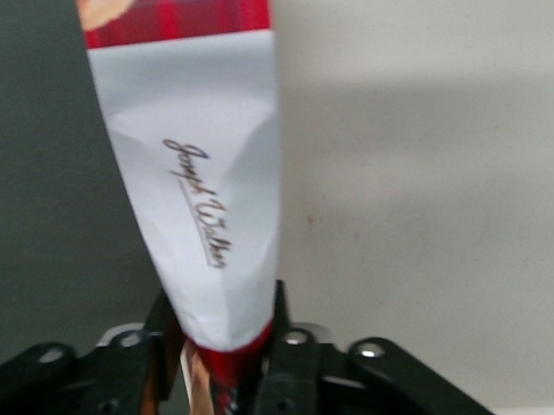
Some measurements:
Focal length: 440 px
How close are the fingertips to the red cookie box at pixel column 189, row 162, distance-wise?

~8.2 cm

